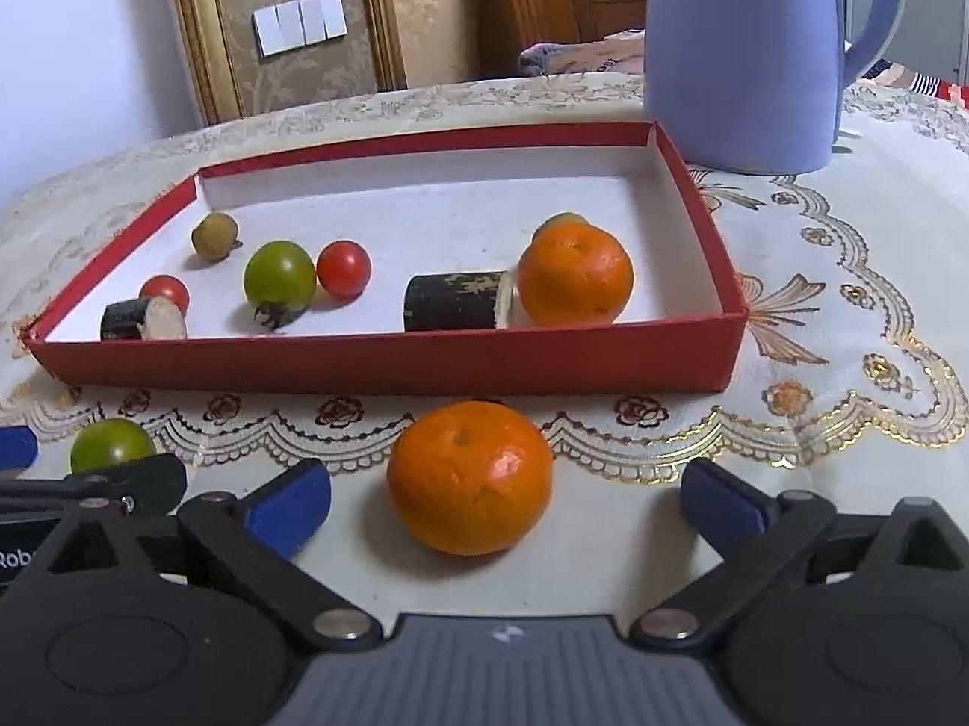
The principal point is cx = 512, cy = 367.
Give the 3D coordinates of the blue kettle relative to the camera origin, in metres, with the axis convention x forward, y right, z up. (0.302, 0.158, 0.167)
